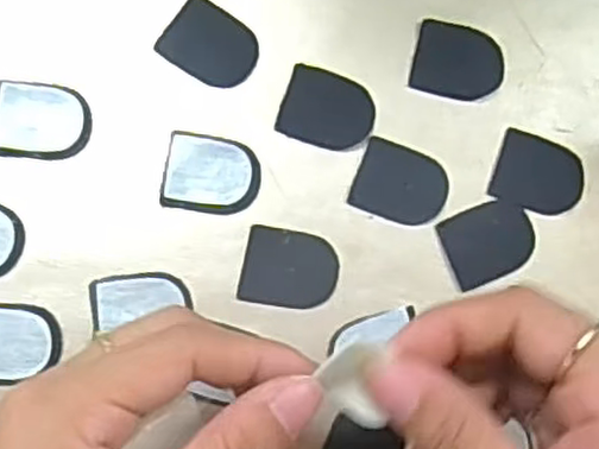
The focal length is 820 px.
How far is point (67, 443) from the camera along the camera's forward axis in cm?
19.2

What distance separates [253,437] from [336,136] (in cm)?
13.1

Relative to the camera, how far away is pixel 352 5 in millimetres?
309

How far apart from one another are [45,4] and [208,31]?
0.059 metres

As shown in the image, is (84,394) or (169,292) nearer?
(84,394)

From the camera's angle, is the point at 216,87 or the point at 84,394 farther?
the point at 216,87

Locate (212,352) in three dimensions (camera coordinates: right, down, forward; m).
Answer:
(-0.023, 0.033, 0.212)

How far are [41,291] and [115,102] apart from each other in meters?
0.072

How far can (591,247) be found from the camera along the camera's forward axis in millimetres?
306

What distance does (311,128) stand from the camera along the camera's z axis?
30.0 centimetres

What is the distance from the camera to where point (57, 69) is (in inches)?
11.54

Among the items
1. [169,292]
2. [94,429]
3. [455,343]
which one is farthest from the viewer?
[169,292]

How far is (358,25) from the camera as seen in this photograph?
30.8 cm

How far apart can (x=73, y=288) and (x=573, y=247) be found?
0.602 feet

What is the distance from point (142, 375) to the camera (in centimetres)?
20.2

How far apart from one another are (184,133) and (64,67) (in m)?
0.049

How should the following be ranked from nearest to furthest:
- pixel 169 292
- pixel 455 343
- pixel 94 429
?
pixel 94 429 → pixel 455 343 → pixel 169 292

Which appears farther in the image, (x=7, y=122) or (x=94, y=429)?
(x=7, y=122)

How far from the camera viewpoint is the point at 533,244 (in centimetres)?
30.4

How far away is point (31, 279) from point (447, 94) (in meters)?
0.166

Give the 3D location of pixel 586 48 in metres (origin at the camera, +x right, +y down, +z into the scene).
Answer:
(0.111, -0.068, 0.315)

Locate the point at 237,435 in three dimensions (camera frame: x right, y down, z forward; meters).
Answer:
(-0.015, 0.052, 0.203)

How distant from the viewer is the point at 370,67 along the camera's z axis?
1.005 ft
